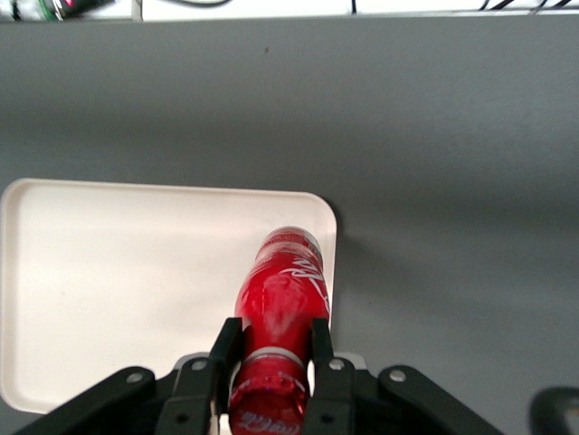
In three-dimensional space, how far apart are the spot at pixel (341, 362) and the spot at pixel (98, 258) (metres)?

The distance is about 0.370 m.

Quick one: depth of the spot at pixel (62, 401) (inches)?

16.0 in or so.

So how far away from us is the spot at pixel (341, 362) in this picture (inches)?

Estimated at 4.3 in.

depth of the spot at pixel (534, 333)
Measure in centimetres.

About 34.0 cm from the camera.

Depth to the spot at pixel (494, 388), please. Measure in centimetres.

Estimated at 34.7 cm.

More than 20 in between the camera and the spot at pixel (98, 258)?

No

